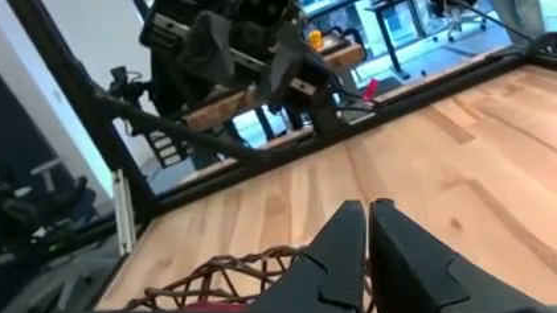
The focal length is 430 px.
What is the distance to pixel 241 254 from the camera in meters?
0.546

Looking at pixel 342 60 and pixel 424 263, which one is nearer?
pixel 424 263

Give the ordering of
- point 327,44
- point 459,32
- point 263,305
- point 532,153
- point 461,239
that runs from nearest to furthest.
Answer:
1. point 263,305
2. point 461,239
3. point 532,153
4. point 327,44
5. point 459,32

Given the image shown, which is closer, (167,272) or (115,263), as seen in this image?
(167,272)

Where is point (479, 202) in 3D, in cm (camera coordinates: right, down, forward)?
(20.4, 4.7, 41.6)

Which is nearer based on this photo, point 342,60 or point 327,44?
point 342,60

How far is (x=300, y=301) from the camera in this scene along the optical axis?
61mm

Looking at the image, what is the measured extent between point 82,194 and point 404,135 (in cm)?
284.6

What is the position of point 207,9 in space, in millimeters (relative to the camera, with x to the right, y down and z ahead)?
(-64, -134, 404)

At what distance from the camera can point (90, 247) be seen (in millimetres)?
883

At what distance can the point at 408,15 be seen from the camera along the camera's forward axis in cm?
442.6

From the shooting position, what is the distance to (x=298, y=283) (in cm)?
6.6

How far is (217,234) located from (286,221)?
0.117 m

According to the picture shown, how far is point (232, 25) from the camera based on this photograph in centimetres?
41.6

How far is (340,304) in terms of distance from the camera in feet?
0.197

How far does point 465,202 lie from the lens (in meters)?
0.427

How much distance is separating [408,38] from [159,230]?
14.066 ft

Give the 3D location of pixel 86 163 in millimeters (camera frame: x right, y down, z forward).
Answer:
(-1836, 63, 4443)

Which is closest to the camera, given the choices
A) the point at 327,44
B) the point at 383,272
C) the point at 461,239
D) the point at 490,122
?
the point at 383,272

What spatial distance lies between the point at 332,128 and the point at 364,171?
0.180m

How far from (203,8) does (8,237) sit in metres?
0.700

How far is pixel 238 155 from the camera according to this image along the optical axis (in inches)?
31.60

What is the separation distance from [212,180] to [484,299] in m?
0.792
